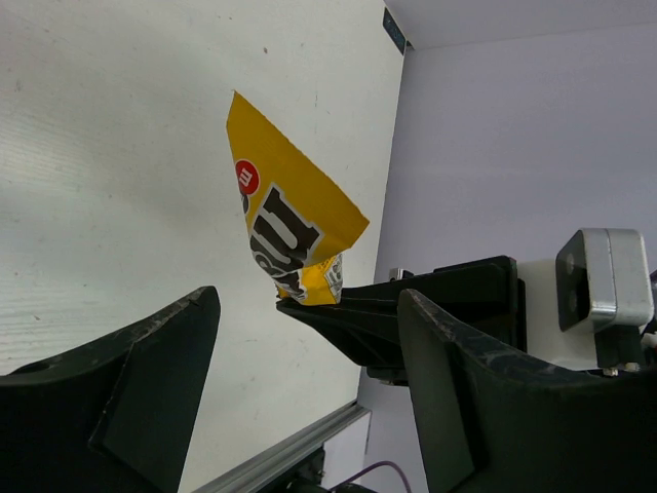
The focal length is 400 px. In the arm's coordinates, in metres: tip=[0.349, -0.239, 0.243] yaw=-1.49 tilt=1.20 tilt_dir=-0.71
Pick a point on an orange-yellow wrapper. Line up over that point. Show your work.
Orange-yellow wrapper: pixel (295, 238)
Going straight down, the gripper lands at: (9, 247)
Gap right in the image ~ -0.003 m
Gap up in the image ~ 0.021 m
Image right, in the arm's axes = (cos(yaw), sin(yaw)) = (cos(-1.49), sin(-1.49)) = (0.081, -0.997)
Image up, in the arm's axes = (-sin(yaw), cos(yaw)) = (0.997, 0.081)
Move = gap right * image right + gap up * image up = -0.003 * (0.081, -0.997) + 0.021 * (0.997, 0.081) = (0.021, 0.005) m
Target = tip + move = (0.349, -0.239) + (0.021, 0.005) = (0.370, -0.234) m
Length of the move = sqrt(0.021**2 + 0.005**2) = 0.022 m
Lined up before the move (within 0.02 m)? 0.022 >= 0.02, so no
